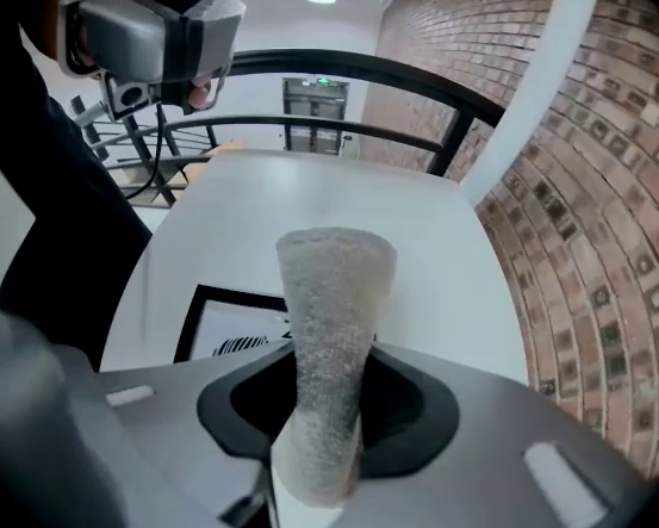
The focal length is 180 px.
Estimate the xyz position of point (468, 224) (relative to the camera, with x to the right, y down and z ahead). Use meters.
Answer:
(0.284, -0.078, 0.305)

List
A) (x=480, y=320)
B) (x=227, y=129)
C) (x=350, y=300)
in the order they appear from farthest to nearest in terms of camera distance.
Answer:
(x=227, y=129) > (x=480, y=320) > (x=350, y=300)

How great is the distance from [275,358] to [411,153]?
1580 millimetres

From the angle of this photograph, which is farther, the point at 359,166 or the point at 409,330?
the point at 359,166

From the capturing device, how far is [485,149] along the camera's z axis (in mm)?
358

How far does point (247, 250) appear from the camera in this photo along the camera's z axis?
0.223 metres

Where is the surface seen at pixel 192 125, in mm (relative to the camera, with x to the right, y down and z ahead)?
(-547, -536, 495)

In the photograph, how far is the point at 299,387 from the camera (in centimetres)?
8.8

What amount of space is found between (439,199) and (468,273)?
17.7 centimetres

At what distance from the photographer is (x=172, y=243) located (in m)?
0.215

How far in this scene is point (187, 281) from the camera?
192 mm

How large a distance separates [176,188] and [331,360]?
1126 mm

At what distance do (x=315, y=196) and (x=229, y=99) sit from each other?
352.8 centimetres

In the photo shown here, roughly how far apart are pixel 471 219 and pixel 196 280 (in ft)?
1.621

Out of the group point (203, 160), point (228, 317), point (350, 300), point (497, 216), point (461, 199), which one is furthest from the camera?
point (203, 160)

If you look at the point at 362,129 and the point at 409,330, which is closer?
the point at 409,330

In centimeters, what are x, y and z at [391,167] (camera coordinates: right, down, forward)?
(14.4, -22.5, 37.3)

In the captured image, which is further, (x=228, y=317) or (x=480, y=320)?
(x=480, y=320)

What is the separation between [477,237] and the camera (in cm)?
28.8

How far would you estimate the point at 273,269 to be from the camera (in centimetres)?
21.5

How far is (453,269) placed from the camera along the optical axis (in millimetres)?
245

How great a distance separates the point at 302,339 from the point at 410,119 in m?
1.826

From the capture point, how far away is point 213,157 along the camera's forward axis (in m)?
0.331
